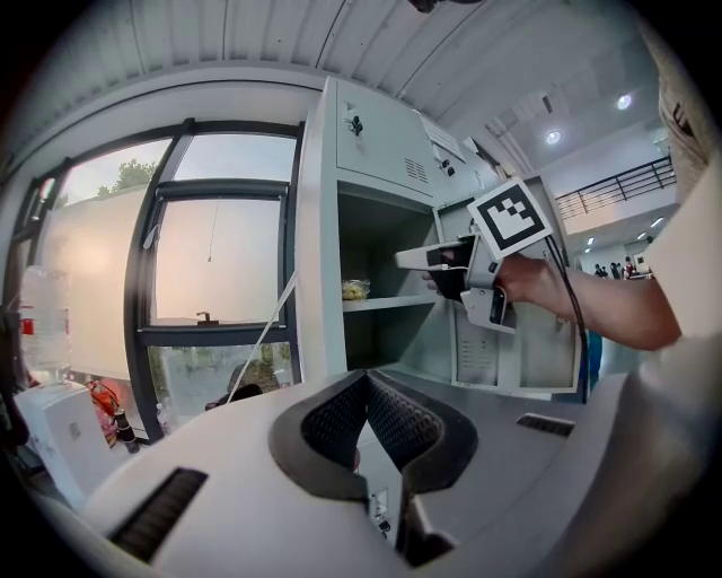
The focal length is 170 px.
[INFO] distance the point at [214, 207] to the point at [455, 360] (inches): 49.7
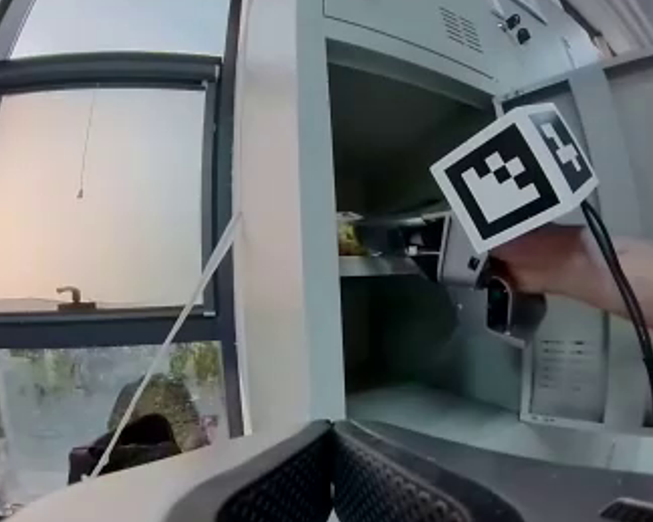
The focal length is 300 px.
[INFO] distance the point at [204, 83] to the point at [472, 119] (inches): 34.8
